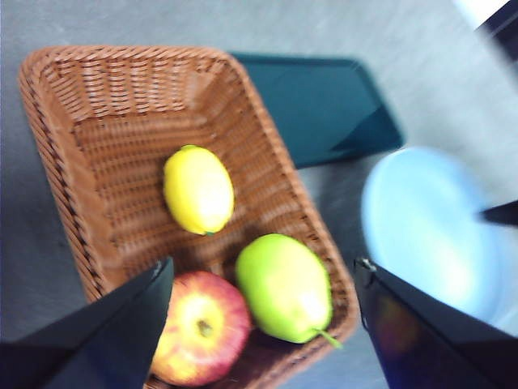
Give me the width of the lemon, please. I need it in mm. Answer in a sentence. That'd be about 58 mm.
How distant is the lemon at (198, 190) from the green apple at (285, 285), in mm? Answer in a sentence. My estimate is 100 mm.
Could you figure out which of the lemon and the red apple at (202, 328) is farther away? Answer in a sentence. The lemon is deeper.
